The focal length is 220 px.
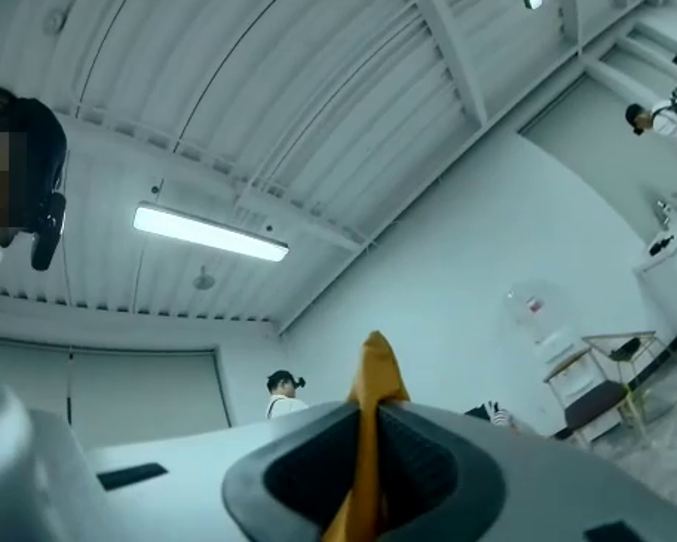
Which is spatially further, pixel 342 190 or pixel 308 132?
pixel 342 190

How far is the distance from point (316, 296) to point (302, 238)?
3.363 feet

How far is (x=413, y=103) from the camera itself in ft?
5.228

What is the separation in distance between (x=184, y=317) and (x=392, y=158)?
3009 mm

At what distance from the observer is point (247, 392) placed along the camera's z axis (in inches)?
94.68

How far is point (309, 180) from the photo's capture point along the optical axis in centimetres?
190.3

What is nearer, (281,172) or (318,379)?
(281,172)

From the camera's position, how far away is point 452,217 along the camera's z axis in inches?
80.28

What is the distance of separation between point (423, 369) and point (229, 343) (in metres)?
2.383

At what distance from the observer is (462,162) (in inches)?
81.01

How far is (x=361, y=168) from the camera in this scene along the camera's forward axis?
197.9 cm

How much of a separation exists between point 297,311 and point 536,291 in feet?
9.273

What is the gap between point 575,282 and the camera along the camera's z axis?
1171 mm

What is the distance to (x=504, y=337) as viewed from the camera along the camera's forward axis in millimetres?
1492

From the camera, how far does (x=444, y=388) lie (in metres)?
1.734

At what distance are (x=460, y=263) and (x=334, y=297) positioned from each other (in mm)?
1621

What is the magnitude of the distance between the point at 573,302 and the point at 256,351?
11.534 ft

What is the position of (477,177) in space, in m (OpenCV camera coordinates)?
(1.373, -0.976, 1.917)

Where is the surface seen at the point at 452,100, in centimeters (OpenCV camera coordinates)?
(99.0, -160.3, 162.6)

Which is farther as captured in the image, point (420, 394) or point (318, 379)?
point (318, 379)

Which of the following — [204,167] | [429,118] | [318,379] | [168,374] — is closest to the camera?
[204,167]

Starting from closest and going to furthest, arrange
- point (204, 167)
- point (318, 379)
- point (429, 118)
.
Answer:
point (204, 167), point (429, 118), point (318, 379)

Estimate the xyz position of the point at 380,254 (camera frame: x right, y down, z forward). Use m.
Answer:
(0.487, -0.194, 2.546)
